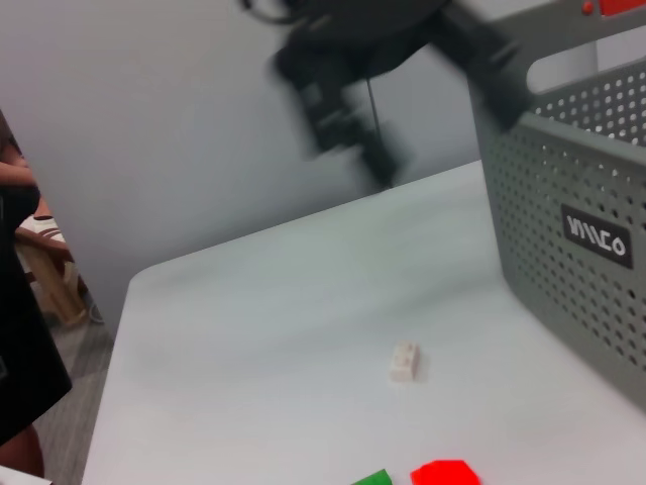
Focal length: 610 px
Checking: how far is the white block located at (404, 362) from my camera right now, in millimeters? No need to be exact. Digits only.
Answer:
430
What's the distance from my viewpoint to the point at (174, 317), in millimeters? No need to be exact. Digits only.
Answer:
590
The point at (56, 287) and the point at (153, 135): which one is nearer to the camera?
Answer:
point at (153, 135)
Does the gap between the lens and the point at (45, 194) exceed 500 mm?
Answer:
Yes
